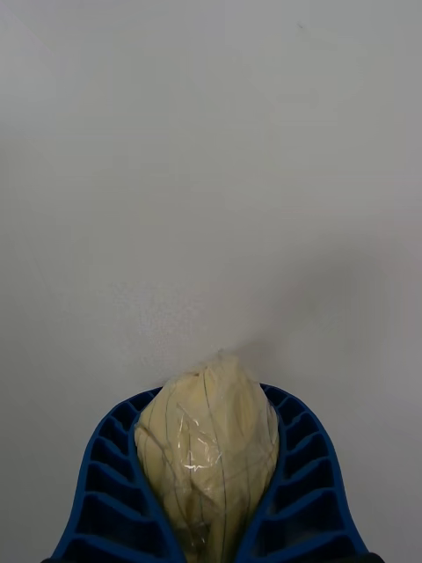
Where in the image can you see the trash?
(208, 440)

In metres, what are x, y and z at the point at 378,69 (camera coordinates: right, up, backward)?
(0.086, 0.107, -0.171)

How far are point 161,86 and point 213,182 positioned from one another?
58mm

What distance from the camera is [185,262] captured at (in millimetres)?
162

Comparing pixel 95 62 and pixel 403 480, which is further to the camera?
pixel 95 62

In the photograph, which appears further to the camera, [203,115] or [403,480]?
[203,115]

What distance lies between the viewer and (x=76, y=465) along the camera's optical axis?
0.152 meters

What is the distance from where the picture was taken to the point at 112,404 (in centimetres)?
15.5

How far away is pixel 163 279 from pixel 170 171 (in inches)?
2.07

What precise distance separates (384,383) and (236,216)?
0.101 metres

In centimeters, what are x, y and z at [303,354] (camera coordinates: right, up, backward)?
(4.3, -3.2, -15.5)

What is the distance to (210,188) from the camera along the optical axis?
0.166 metres

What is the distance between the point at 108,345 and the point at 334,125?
0.151m

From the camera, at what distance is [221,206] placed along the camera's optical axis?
0.165 m

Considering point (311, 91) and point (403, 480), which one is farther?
point (311, 91)

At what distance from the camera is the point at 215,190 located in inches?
6.52

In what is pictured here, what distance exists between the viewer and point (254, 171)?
16.6 centimetres

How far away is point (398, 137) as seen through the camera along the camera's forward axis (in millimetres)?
166
